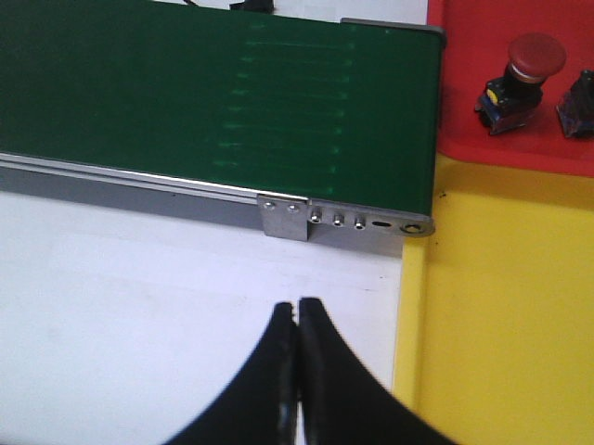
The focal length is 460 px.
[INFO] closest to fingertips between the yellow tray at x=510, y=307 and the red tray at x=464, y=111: the yellow tray
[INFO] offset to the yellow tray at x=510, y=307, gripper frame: right 147 mm, down 104 mm, forward 180 mm
